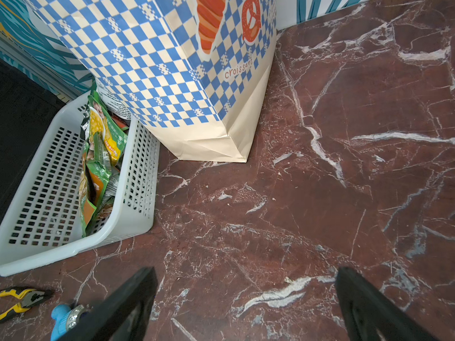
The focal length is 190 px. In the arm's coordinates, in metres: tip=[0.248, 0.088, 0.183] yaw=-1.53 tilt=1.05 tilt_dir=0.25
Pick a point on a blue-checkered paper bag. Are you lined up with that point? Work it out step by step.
Blue-checkered paper bag: pixel (178, 58)
Where the gripper would land if lowered straight down: (293, 287)
Gap right in the image ≈ -0.067 m
Gap up in the image ≈ 0.182 m
Image right, in the arm's axes = (cos(yaw), sin(yaw)) = (cos(-1.53), sin(-1.53)) = (0.041, -0.999)
Image up, in the arm's axes = (-sin(yaw), cos(yaw)) = (0.999, 0.041)
Move = gap right · image right + gap up · image up = -0.067 · (0.041, -0.999) + 0.182 · (0.999, 0.041) = (0.179, 0.074) m
Goal = tip + move = (0.248, 0.088) + (0.179, 0.074) = (0.427, 0.162) m
Distance to move = √(0.179² + 0.074²) = 0.194 m
Lined up (within 0.02 m)? 0.194 ≥ 0.02, so no
